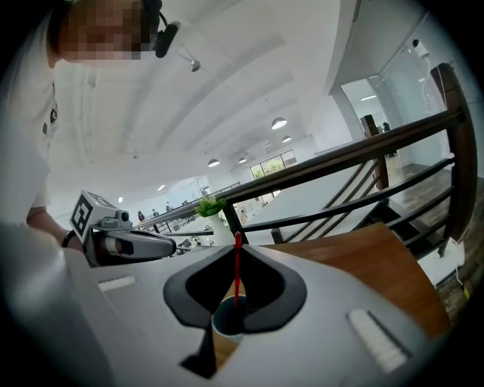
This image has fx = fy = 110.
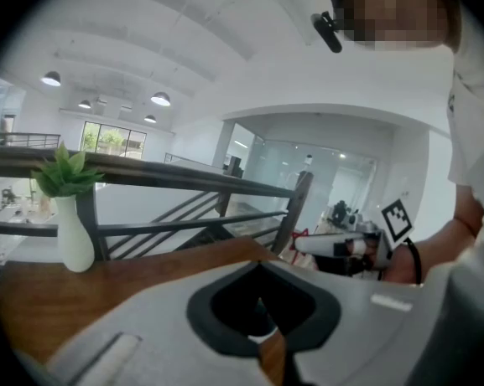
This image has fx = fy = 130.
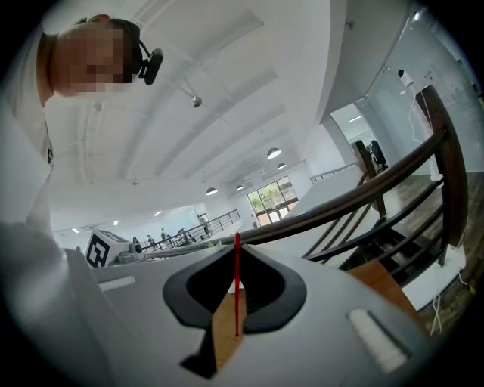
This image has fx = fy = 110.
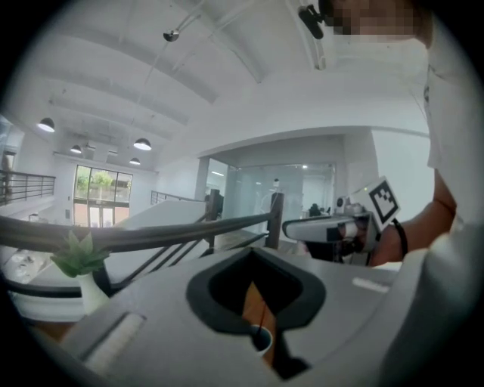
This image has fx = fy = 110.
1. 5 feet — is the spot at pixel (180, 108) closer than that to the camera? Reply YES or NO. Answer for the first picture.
NO
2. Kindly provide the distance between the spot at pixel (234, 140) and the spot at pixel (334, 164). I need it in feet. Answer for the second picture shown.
13.3 feet
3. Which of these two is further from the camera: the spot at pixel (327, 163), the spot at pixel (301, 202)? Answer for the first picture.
The spot at pixel (301, 202)
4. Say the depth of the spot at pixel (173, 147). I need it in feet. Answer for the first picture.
16.0 feet
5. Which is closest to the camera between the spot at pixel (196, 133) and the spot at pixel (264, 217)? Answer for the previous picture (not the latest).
The spot at pixel (196, 133)
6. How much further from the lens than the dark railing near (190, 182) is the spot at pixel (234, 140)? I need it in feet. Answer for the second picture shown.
15.9 feet
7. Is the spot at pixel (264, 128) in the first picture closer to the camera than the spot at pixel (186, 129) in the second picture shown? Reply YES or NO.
NO
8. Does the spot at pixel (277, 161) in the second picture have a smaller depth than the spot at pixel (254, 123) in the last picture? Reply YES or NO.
NO
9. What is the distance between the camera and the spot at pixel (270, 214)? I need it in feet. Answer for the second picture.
3.5 feet
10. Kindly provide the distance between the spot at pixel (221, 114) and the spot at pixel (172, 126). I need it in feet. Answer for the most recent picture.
8.6 feet
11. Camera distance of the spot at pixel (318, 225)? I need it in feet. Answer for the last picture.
0.5 feet
